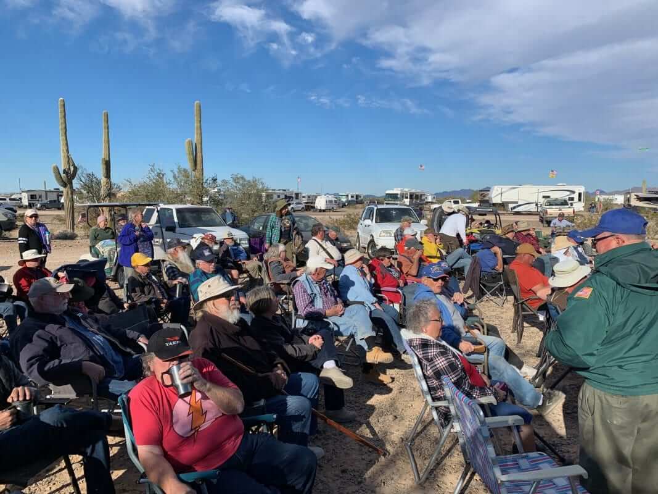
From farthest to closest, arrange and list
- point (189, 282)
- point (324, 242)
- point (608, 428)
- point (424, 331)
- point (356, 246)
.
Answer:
point (356, 246) → point (324, 242) → point (189, 282) → point (424, 331) → point (608, 428)

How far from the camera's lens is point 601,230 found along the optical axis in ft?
7.39

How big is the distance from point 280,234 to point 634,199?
1117 inches

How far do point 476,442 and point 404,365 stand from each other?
109 inches

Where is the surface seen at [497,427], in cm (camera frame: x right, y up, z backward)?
(94, -100, -246)

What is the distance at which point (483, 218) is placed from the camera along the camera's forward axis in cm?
2677

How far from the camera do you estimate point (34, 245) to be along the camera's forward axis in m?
7.30

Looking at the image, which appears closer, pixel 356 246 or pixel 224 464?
pixel 224 464

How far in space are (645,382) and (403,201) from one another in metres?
38.6

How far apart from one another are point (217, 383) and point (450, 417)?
1623 millimetres

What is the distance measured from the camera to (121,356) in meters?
3.84

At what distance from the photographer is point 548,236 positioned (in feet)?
46.4

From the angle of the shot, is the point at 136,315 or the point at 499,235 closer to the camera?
the point at 136,315

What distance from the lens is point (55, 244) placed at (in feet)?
54.0

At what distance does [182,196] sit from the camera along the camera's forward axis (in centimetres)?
1952

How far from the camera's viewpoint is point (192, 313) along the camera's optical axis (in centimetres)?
659

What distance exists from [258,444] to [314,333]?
2.08m

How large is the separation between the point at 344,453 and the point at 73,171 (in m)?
18.6

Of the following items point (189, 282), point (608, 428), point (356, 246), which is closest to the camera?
point (608, 428)

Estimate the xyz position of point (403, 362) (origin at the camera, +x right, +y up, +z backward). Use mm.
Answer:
(861, -1328, -5105)

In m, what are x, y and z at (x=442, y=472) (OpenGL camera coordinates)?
(0.79, -1.57, -3.08)

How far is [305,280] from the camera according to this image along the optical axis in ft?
16.1

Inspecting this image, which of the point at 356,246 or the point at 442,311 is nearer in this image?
the point at 442,311
